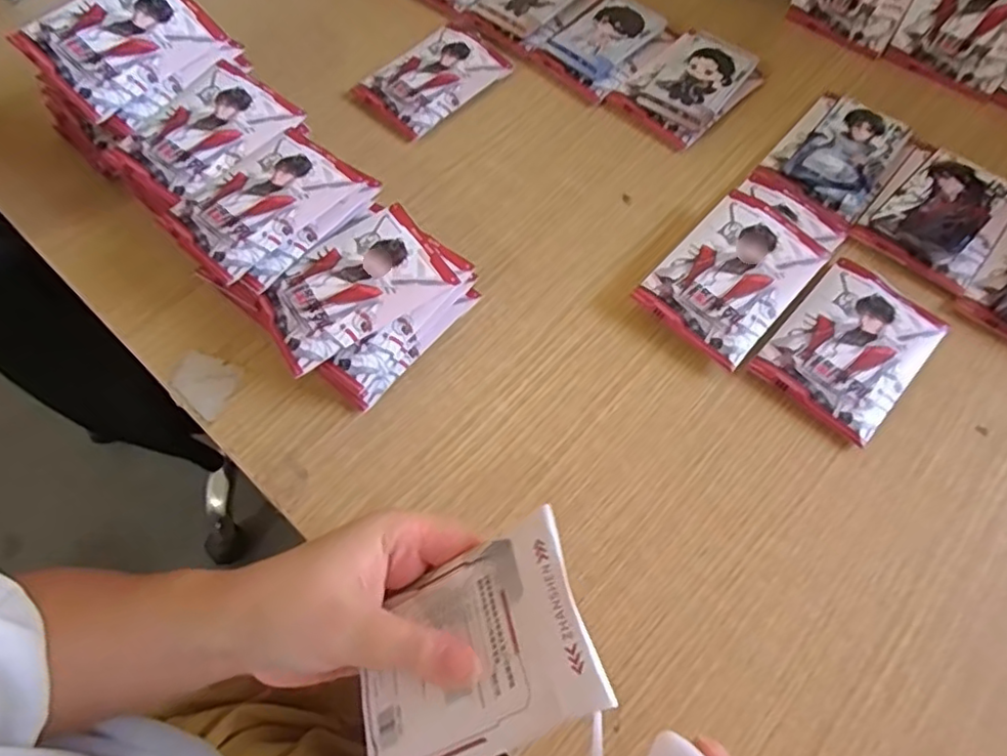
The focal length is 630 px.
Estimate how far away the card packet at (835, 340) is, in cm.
36.6
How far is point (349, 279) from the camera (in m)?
0.350
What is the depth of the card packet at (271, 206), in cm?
37.1
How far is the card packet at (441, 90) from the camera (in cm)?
47.8
